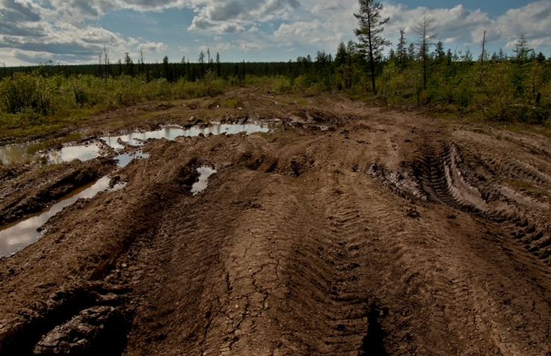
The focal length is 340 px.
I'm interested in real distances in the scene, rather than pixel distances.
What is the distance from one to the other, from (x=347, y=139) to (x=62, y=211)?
13.0 metres

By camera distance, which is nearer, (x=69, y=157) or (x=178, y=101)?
(x=69, y=157)

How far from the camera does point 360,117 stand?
26018mm

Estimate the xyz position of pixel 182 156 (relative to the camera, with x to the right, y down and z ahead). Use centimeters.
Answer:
(-434, -100, 1535)

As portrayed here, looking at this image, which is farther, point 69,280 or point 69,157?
point 69,157

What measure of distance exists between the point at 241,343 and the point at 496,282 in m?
4.93

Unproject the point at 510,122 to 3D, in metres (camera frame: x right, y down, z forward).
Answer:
(14.41, -3.47, 21.45)

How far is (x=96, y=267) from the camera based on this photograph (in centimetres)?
724

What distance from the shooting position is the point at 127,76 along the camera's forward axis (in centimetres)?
5783

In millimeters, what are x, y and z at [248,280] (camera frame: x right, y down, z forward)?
(-516, 1898, 6377)

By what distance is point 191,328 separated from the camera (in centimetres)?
578

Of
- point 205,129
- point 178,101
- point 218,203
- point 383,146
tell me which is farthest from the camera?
point 178,101

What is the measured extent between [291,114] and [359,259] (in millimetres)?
21649

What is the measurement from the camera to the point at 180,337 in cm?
568

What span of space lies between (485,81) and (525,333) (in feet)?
73.2

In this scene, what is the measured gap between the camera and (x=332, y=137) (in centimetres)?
1789

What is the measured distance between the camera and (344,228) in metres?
8.84

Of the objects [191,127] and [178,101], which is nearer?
[191,127]

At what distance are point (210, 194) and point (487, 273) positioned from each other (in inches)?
309

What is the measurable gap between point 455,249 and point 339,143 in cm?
946

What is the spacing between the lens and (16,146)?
18447 mm

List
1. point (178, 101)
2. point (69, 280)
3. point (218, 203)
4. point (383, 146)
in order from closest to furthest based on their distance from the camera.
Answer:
1. point (69, 280)
2. point (218, 203)
3. point (383, 146)
4. point (178, 101)

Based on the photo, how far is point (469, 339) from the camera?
5392 mm
